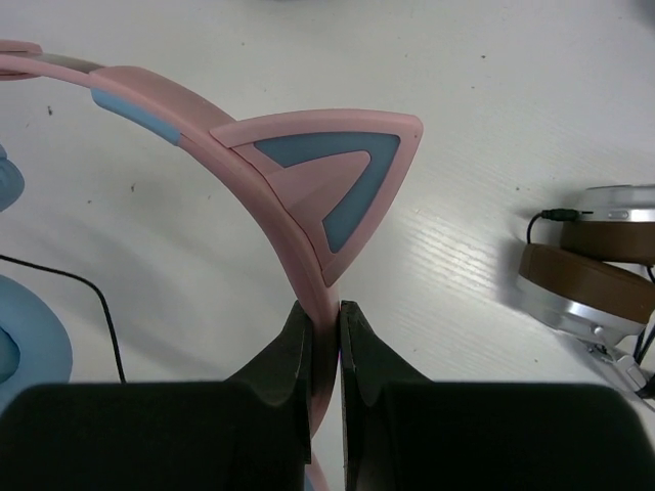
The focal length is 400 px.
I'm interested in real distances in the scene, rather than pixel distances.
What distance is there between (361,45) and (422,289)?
0.200 metres

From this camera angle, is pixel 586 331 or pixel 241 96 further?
pixel 241 96

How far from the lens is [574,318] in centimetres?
23.6

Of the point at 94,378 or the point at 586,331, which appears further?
the point at 94,378

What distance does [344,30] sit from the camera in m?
0.321

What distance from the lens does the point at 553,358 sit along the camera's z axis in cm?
30.0

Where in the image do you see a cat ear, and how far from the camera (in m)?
[333,174], 0.106 m

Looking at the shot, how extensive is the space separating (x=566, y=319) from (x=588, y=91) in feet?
0.579

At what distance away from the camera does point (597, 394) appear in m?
0.034

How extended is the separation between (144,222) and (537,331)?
0.332 meters

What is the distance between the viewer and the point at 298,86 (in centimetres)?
32.7

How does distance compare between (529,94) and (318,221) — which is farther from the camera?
(529,94)

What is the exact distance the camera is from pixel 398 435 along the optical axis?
0.041 meters

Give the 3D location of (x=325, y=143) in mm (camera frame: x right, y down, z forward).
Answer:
(-2, -27, 103)

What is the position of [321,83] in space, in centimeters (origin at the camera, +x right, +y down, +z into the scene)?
(-1.1, -13.5, 32.4)

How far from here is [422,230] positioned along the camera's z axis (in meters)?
0.313

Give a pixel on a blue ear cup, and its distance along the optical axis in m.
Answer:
(26, 353), 0.159 m

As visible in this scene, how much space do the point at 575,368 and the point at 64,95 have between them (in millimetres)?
483

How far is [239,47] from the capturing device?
33.4 centimetres

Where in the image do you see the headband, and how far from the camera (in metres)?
(306, 246), 0.113 metres
